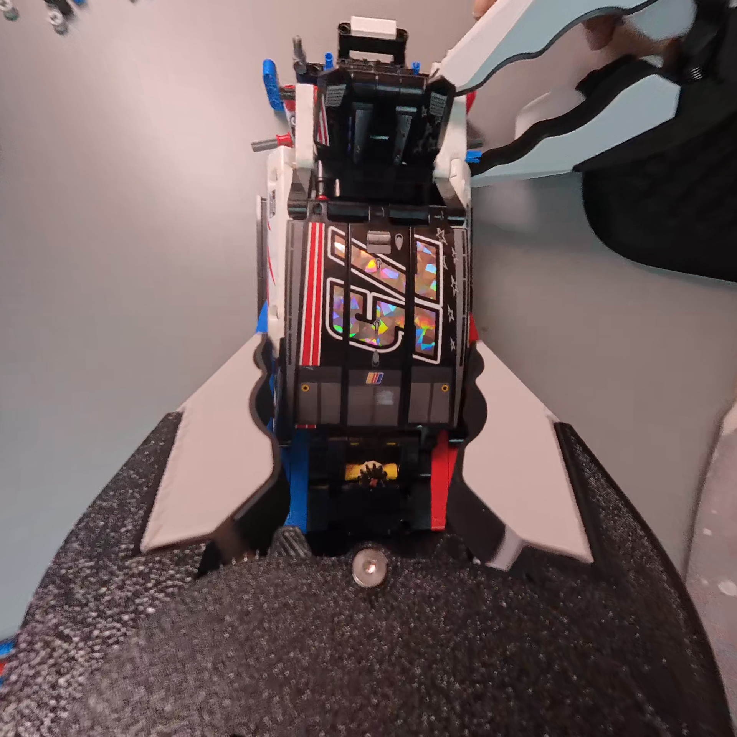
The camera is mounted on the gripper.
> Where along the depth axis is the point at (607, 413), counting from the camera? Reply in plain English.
The camera is separated from the point at (607, 413) by 201 mm.
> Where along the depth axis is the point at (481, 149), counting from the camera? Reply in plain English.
The camera is separated from the point at (481, 149) by 199 mm.
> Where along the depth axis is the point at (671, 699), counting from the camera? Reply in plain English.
The camera is separated from the point at (671, 699) by 42 mm.
